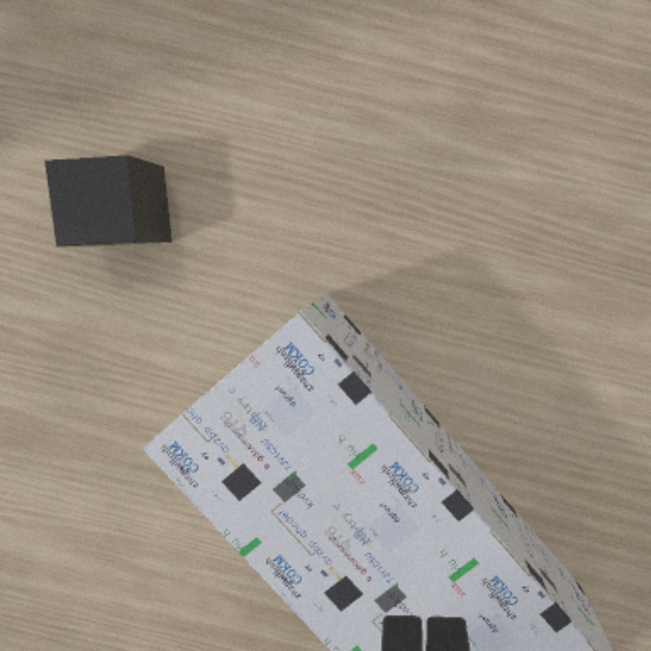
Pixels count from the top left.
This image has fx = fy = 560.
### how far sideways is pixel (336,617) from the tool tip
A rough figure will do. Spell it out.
Left thirty-two millimetres

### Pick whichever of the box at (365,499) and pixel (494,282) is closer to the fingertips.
The box at (365,499)

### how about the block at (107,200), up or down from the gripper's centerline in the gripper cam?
Up

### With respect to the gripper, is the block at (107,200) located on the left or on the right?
Left

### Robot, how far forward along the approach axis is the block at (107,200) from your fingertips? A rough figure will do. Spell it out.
One hundred twenty-nine millimetres

